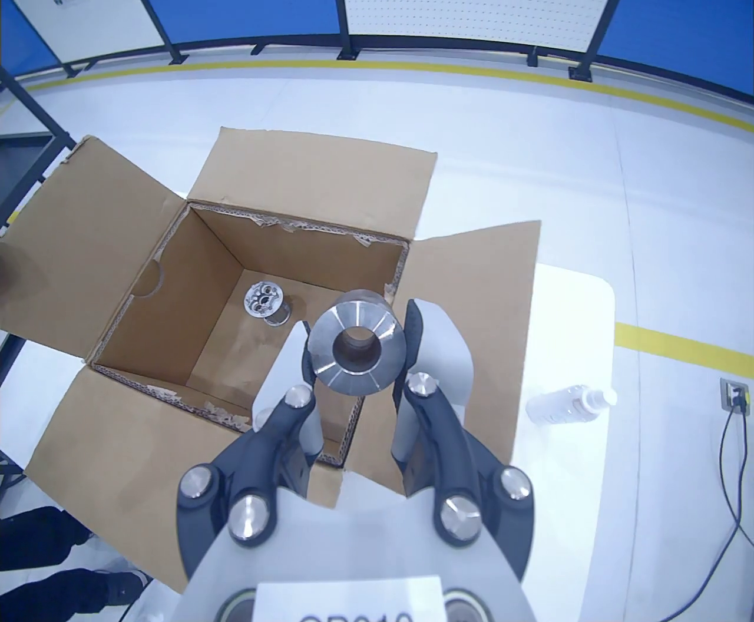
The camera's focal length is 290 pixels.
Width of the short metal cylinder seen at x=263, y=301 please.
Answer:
Best guess: 71 millimeters.
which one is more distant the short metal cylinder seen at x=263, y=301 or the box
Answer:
Probably the short metal cylinder.
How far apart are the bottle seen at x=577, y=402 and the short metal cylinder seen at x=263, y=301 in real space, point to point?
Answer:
Straight line: 410 millimeters.
